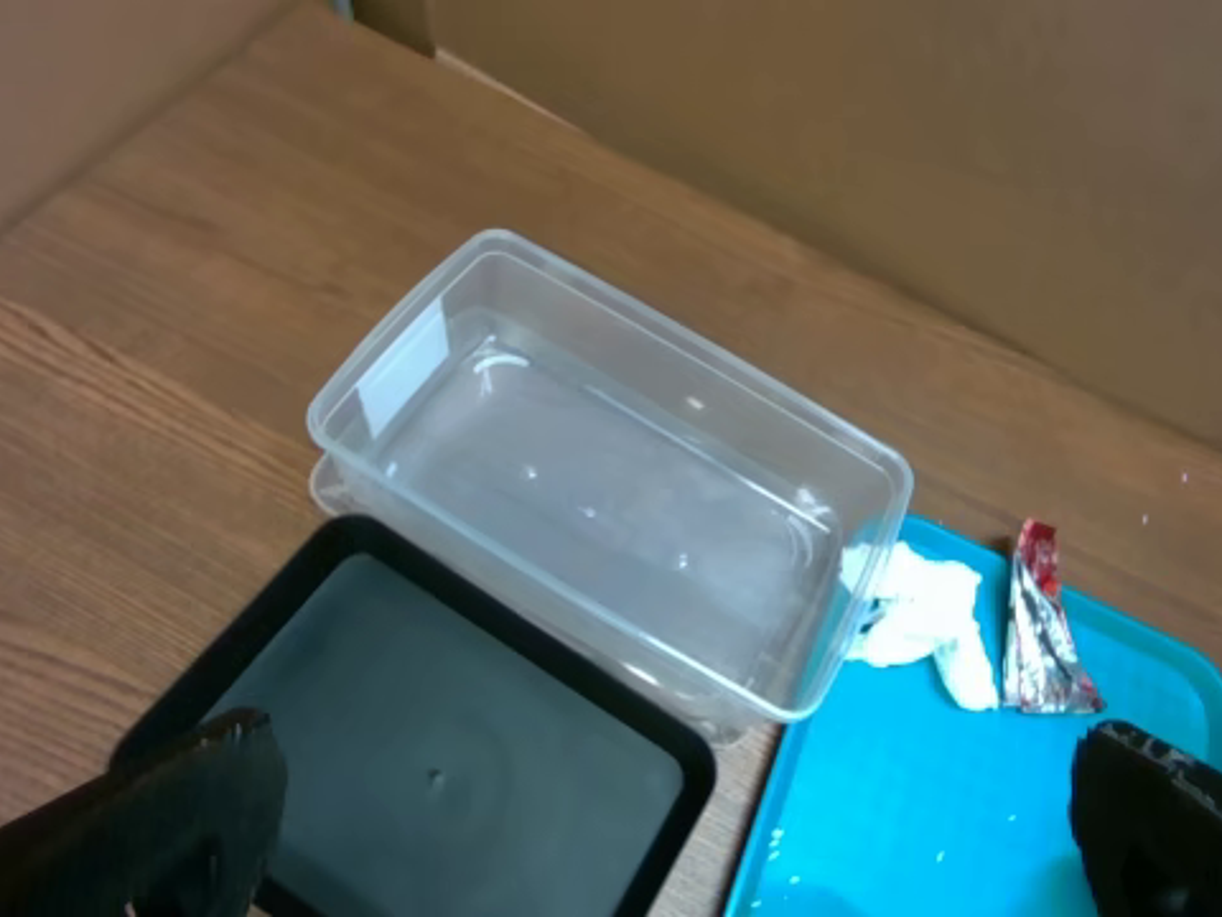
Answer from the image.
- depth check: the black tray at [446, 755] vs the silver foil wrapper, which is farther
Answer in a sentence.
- The more distant is the silver foil wrapper.
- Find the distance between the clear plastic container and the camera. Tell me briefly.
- 0.570 m from the camera.
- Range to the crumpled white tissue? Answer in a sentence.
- It's 0.548 m away.
